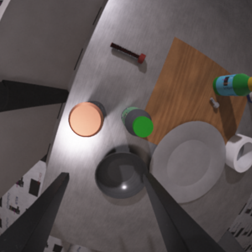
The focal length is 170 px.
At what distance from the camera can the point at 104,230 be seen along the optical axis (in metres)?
0.423

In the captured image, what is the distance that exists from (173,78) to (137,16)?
173 mm

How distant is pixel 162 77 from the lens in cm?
36.5

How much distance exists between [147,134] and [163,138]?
5.58 inches

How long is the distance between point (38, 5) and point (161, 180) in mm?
555

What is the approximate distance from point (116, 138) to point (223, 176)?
0.349 meters

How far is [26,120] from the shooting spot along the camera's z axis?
0.532 metres

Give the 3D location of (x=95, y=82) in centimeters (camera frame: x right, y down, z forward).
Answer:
(-6.6, -9.7, 35.3)

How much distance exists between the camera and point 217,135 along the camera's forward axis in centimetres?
39.0

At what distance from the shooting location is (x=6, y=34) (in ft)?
0.820

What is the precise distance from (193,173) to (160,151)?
128 millimetres

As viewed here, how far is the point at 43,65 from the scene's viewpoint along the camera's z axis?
1.658 ft

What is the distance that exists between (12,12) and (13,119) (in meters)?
0.327

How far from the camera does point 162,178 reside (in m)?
0.398

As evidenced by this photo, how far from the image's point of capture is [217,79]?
0.363m

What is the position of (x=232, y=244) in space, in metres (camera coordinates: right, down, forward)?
(1.132, 1.180, 1.144)

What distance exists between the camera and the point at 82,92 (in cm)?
35.3

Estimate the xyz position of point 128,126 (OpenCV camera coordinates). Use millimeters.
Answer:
(5, 2, 270)
